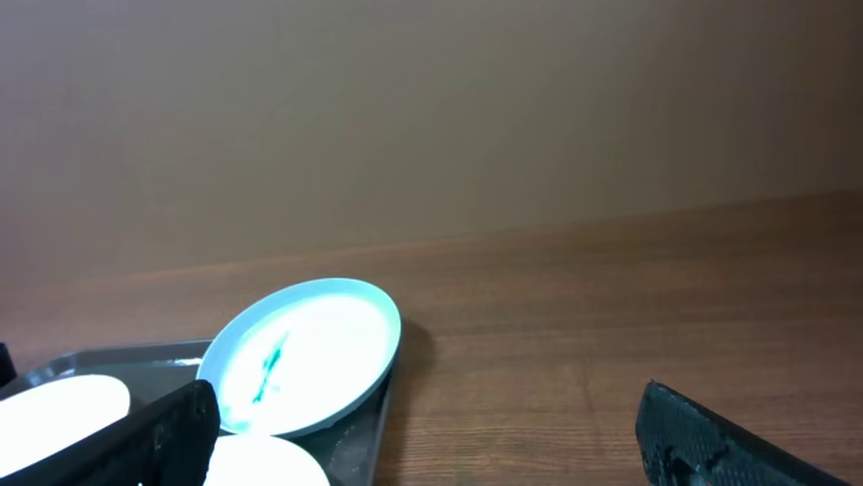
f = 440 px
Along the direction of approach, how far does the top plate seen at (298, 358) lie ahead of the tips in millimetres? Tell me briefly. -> Looks like 249 mm.
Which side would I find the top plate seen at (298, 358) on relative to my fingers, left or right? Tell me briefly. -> From what I can see, left.
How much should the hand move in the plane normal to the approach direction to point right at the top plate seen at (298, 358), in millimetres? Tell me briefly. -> Move 121 mm left and 194 mm down.
